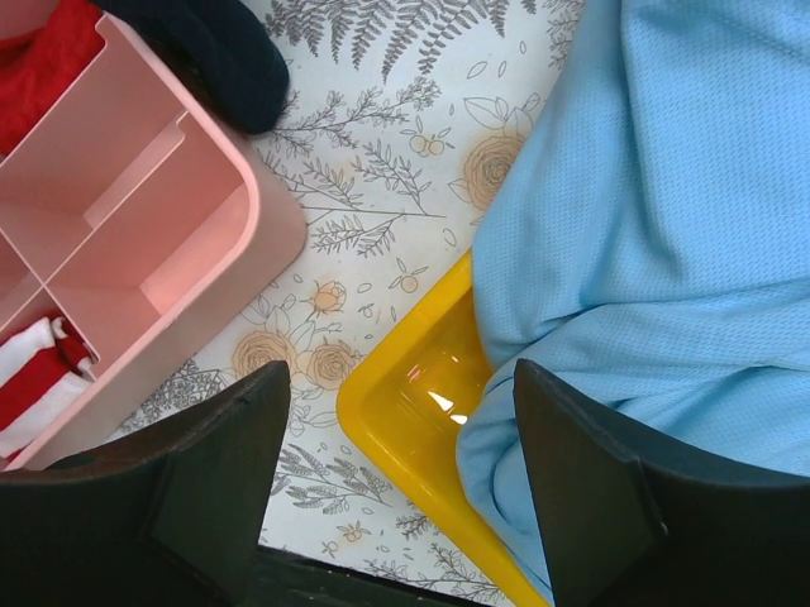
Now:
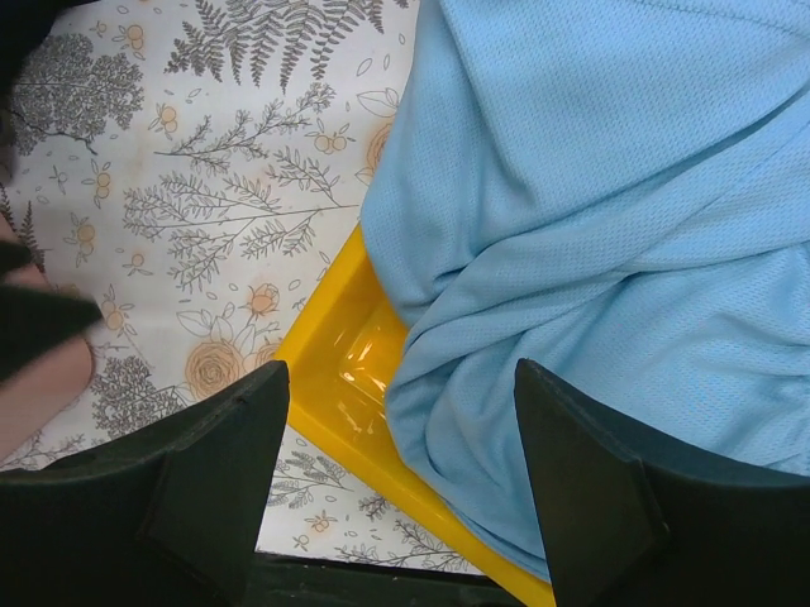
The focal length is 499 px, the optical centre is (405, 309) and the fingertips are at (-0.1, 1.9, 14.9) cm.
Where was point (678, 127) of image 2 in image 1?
out of view
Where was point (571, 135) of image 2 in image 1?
[739, 214]
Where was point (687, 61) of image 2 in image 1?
out of view
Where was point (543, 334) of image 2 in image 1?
[649, 405]
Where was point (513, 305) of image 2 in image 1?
[624, 371]
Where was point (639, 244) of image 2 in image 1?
[794, 345]
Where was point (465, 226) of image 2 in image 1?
[580, 275]
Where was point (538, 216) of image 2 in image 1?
[681, 291]
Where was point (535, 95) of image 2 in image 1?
[708, 163]
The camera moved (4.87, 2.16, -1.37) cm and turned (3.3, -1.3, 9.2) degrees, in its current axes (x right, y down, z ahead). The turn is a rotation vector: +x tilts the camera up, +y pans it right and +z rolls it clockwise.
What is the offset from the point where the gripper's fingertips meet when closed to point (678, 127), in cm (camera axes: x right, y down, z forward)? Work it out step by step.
Match in image 1: out of view, so can't triangulate
Estimated depth ≈ 15.9 cm
Right of the camera = (x − centre x) × depth ÷ focal length = (678 − 405) × 15.9 ÷ 499 = 8.7 cm
Down from the camera = (y − centre y) × depth ÷ focal length = (127 − 309) × 15.9 ÷ 499 = -5.8 cm
From the fingertips = (right, down, depth) − fingertips = (8.7, -5.8, 15.9) − (-0.1, 1.9, 14.9) = (8.8, -7.7, 1.0) cm
Would the fingertips close on that exact spot? no
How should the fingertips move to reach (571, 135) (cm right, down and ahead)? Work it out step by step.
Match in image 1: (739, 214)
Lens distortion: small
With the camera's turn undone = (739, 214) rotated by (-3.3, 1.3, -9.2) degrees = (734, 189)
Parallax in x = 734 − 571 = 163 px
Pixels from centre = 734 − 405 = 329 px
Depth = (focal length × move right − pixels from centre × move ahead) ÷ parallax = (499 × 4.87 − 329 × (-1.37)) ÷ 163 = (2430.13 − (-450.73)) ÷ 163 = 2880.86 ÷ 163 = 17.7 cm
Right of the camera = (x − centre x) × depth ÷ focal length = (571 − 405) × 17.7 ÷ 499 = 5.9 cm
Down from the camera = (y − centre y) × depth ÷ focal length = (135 − 309) × 17.7 ÷ 499 = -6.2 cm
From the fingertips = (right, down, depth) − fingertips = (5.9, -6.2, 17.7) − (-0.1, 1.9, 14.9) = (6.0, -8.1, 2.8) cm
Would the fingertips close on that exact spot? no
